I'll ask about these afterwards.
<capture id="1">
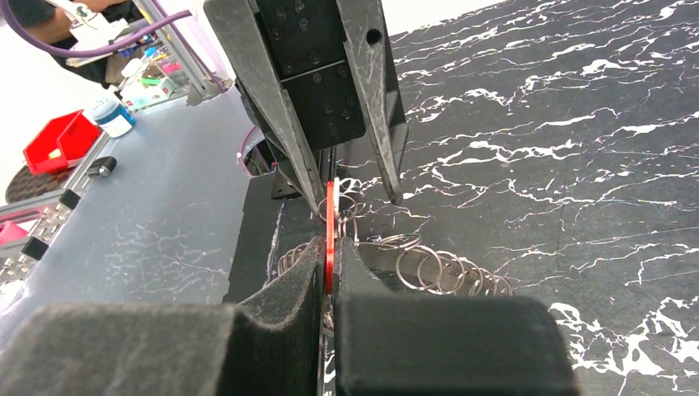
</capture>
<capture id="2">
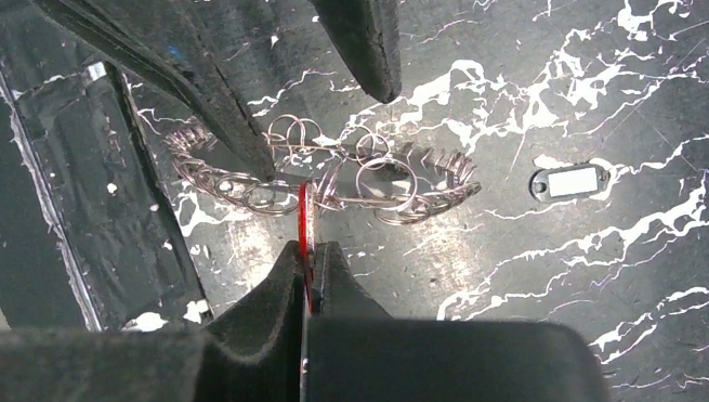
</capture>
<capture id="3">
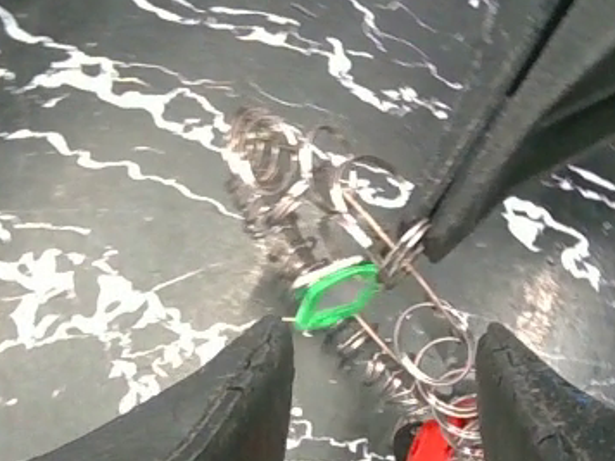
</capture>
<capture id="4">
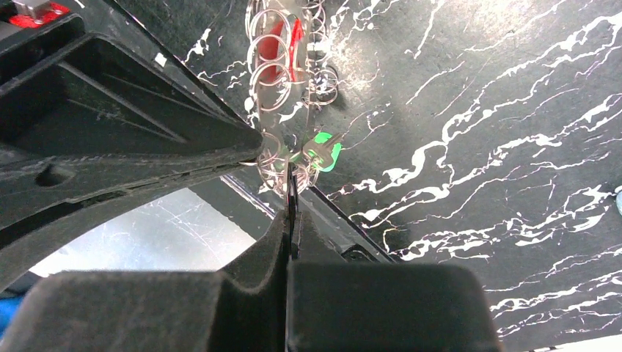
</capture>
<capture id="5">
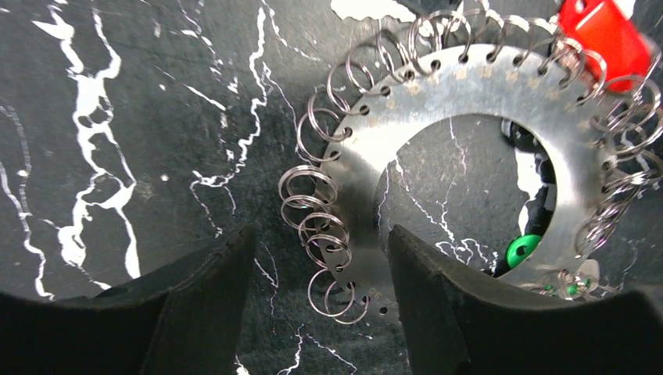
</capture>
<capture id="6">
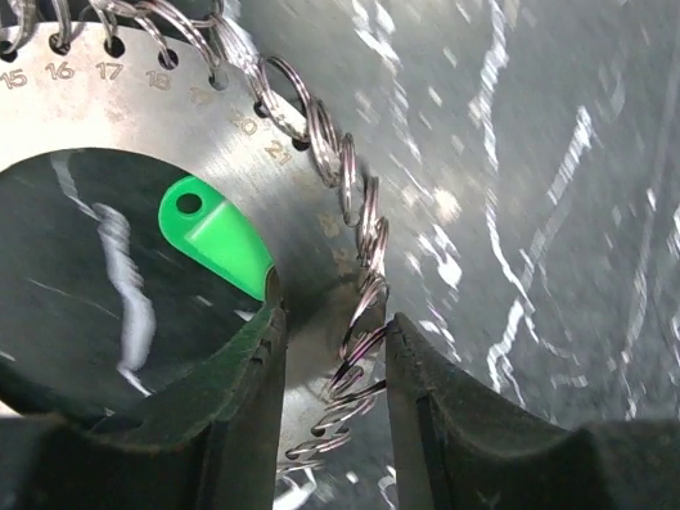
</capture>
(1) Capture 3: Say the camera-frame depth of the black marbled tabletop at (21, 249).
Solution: 0.353 m
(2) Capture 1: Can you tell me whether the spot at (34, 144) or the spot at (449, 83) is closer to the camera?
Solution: the spot at (449, 83)
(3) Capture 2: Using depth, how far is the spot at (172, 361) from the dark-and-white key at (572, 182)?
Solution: 0.311 m
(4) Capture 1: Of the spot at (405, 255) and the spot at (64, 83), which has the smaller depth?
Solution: the spot at (405, 255)
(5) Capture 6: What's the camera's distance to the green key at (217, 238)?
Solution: 0.147 m
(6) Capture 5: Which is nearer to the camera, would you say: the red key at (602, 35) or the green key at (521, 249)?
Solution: the red key
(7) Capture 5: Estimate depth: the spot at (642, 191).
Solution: 0.165 m
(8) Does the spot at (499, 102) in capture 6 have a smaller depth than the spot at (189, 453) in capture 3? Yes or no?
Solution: no
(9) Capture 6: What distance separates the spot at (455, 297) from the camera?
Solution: 0.174 m
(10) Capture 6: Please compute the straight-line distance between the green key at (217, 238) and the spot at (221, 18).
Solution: 0.054 m
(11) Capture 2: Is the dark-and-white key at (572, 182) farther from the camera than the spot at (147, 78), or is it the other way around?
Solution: the dark-and-white key at (572, 182)
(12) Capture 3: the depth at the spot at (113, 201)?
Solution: 0.363 m
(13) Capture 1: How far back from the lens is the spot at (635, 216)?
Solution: 0.317 m
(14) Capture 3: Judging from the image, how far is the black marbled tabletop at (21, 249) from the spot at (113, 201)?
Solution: 0.045 m
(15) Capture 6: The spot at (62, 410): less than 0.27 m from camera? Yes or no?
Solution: yes
